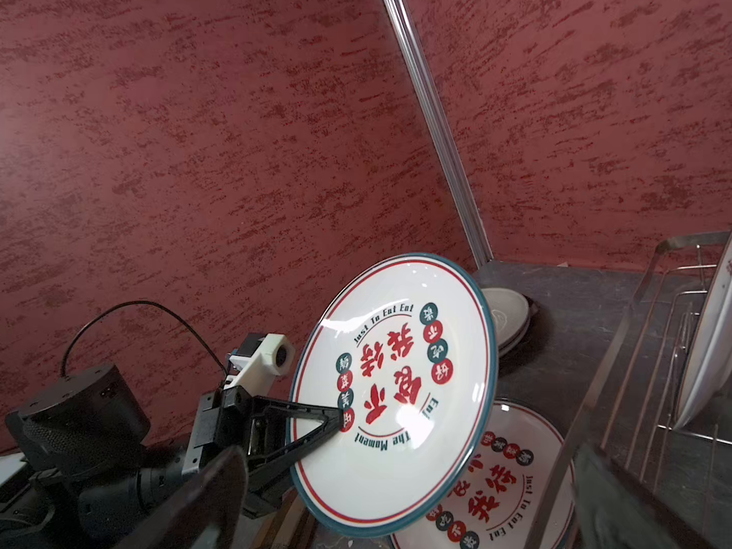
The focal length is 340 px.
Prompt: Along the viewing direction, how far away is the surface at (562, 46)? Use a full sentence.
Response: The range from the camera to the surface at (562, 46) is 48.7 cm.

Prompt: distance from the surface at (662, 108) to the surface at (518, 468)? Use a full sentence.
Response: The distance separating the surface at (662, 108) and the surface at (518, 468) is roughly 46.6 cm.

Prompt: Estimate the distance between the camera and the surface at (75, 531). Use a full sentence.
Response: The camera is separated from the surface at (75, 531) by 29.0 cm.

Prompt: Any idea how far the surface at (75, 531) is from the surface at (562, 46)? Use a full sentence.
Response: Taking depth into account, the surface at (75, 531) and the surface at (562, 46) are 75.4 cm apart.

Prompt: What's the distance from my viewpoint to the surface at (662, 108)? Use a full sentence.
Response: The estimated depth of the surface at (662, 108) from the camera is 41.1 cm.

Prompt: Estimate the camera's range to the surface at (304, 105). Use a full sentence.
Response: Seen from the camera, the surface at (304, 105) lies at a depth of 69.7 cm.

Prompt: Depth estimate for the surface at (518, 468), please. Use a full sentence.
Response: The estimated depth of the surface at (518, 468) from the camera is 32.5 cm.

